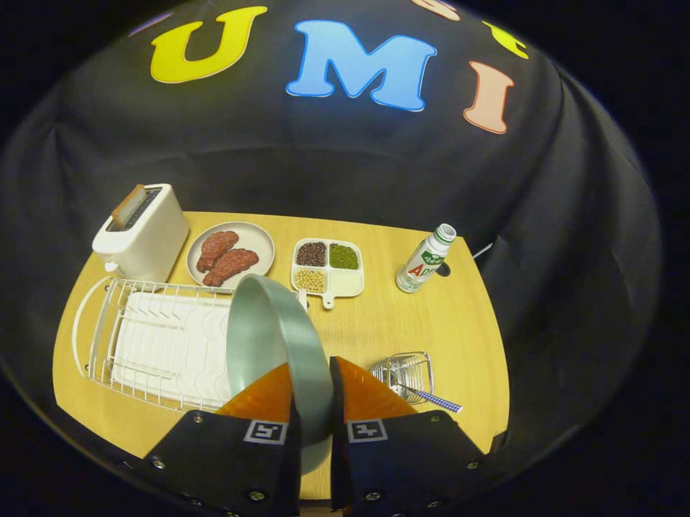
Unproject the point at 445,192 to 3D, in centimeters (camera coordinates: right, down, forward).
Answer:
(33.0, -24.8, 69.3)

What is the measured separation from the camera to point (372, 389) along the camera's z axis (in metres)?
0.097

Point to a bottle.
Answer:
(425, 259)

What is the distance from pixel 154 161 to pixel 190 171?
0.414 ft

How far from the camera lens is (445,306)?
1.726 ft

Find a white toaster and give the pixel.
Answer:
(142, 233)

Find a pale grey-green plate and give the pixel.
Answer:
[266, 338]

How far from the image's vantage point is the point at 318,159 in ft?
1.900

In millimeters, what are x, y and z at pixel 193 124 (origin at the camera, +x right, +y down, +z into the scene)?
(-367, -400, 408)

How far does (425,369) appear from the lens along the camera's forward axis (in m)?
0.401

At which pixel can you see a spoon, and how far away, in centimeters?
[430,397], 28.4 centimeters

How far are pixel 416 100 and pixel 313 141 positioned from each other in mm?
301

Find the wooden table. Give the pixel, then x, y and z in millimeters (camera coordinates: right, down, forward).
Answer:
[451, 324], at (255, 172, 495)

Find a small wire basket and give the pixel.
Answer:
(407, 370)

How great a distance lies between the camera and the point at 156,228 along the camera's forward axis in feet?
1.178

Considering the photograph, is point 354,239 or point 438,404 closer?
point 438,404

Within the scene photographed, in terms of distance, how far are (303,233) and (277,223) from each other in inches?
3.22

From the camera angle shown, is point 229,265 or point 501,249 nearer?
point 229,265

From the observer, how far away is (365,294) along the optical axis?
0.510 m

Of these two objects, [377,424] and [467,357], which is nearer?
[377,424]

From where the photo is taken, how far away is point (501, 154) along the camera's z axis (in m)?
0.560

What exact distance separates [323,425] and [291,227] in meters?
0.576

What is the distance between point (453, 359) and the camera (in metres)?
0.433
